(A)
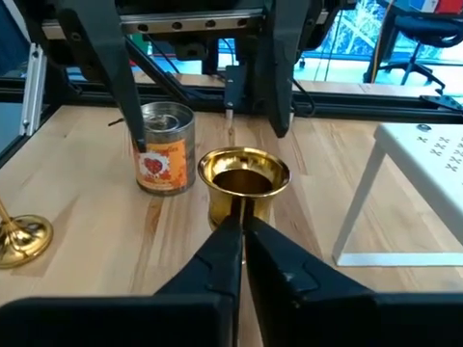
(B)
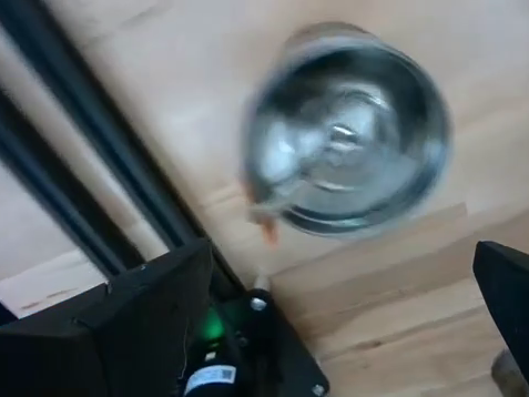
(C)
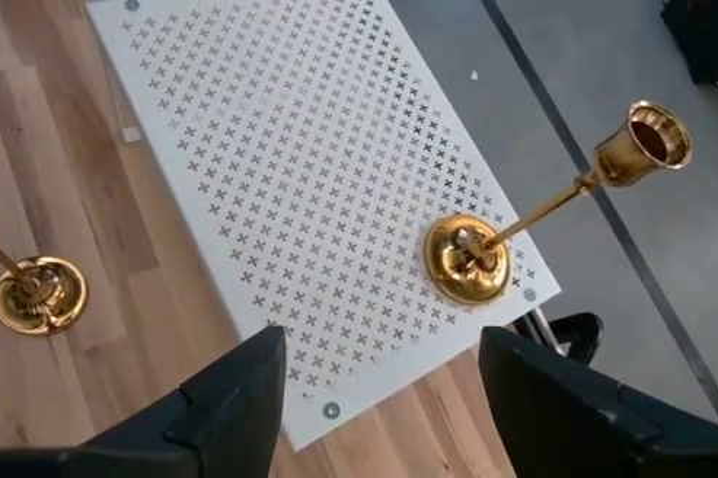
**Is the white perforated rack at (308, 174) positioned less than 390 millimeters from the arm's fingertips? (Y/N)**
Y

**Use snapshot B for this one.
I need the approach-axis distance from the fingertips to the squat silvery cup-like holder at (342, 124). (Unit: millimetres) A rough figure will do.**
33

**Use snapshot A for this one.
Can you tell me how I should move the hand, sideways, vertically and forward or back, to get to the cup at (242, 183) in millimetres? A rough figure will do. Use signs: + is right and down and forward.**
-1, -10, 14

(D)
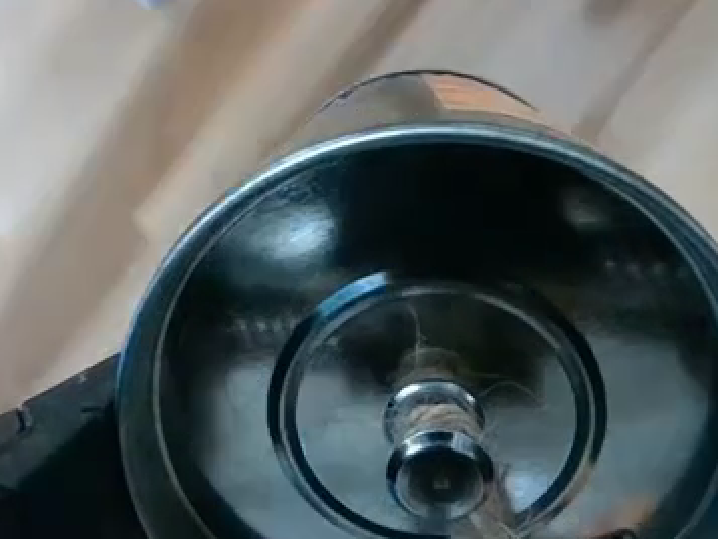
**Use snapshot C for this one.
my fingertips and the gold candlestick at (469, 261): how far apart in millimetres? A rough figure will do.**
225

